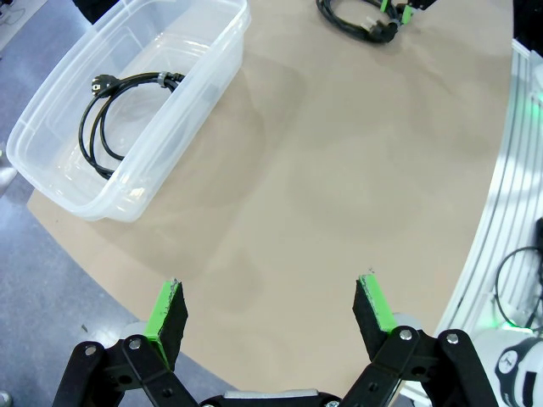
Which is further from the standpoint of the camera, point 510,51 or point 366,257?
point 510,51

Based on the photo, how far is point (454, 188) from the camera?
1.224 ft

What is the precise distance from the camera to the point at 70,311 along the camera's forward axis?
119.6cm

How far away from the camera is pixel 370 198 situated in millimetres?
371

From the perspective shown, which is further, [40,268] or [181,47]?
[40,268]

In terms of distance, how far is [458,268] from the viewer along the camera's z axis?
344 mm

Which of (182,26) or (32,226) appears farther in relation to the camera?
(32,226)

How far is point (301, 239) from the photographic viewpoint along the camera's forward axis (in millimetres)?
359

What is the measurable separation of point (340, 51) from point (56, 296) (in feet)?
5.12

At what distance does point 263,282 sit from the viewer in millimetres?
346

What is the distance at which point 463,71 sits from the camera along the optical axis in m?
0.43

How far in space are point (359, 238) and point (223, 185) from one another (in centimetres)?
17.9

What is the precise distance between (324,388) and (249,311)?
0.13m

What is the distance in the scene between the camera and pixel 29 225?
4.304 ft

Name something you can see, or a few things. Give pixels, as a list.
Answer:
- binned cable [136,81]

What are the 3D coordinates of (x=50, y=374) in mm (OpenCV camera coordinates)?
(-1116, 841, 1105)

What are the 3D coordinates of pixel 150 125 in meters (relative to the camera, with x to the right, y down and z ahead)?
(-0.118, -0.082, 0.279)

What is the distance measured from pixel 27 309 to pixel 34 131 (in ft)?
4.76
